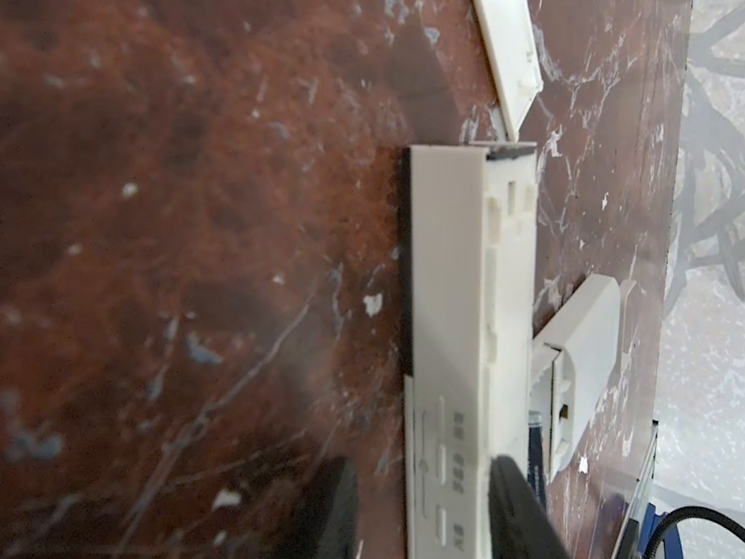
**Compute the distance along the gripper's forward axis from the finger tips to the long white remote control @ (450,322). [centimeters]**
1.6 centimeters

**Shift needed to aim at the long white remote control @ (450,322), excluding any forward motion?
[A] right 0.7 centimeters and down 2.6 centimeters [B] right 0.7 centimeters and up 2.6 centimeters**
[B] right 0.7 centimeters and up 2.6 centimeters

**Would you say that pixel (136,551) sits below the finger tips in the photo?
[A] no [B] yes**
[B] yes

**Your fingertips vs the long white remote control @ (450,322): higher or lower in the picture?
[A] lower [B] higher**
[A] lower

